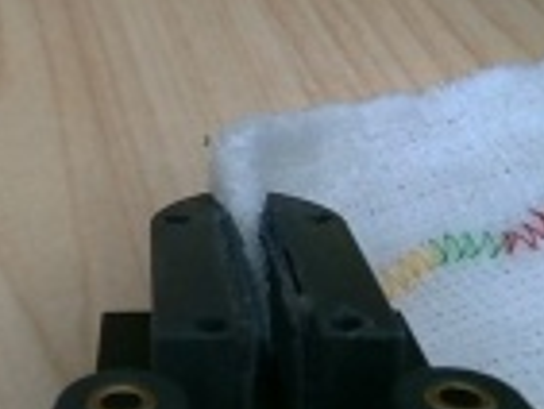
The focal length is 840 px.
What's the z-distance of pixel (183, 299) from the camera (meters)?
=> Estimated at 0.079 m.
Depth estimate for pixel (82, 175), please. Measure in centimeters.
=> Depth: 12.2 cm.
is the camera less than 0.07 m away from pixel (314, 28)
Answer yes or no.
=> no
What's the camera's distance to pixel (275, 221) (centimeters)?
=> 9.5 cm.
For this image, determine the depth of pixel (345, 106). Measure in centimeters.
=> Its depth is about 12.4 cm.
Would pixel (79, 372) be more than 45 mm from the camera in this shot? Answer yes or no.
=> yes
